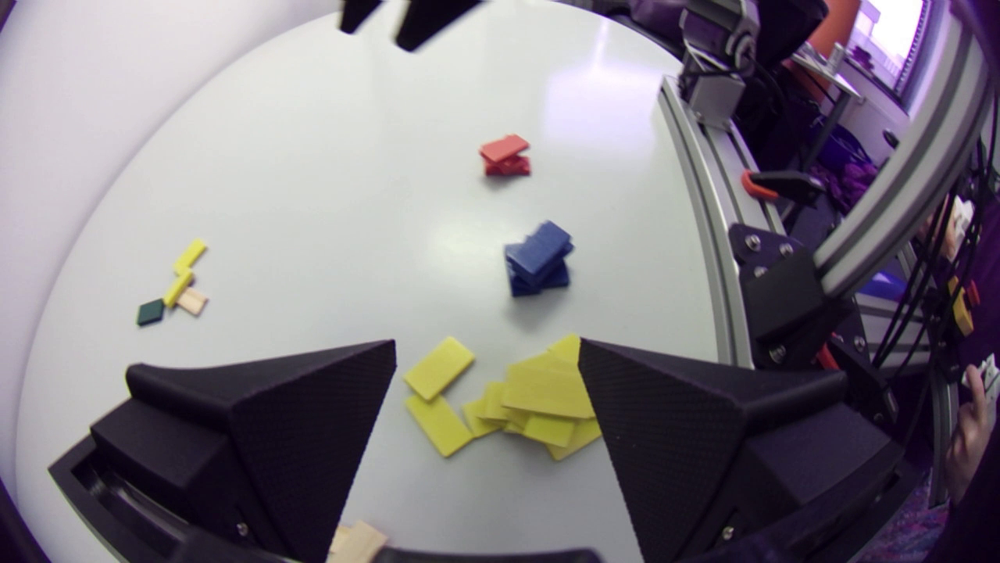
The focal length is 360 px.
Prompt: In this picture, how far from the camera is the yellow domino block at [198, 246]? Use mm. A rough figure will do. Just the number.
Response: 262

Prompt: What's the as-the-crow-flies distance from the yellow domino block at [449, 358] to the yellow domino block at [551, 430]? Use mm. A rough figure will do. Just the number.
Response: 79

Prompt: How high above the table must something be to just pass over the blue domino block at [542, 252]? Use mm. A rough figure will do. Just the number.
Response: 35

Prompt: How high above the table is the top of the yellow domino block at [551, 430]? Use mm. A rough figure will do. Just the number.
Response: 38

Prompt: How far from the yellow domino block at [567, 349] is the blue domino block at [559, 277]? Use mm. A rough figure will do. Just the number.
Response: 53

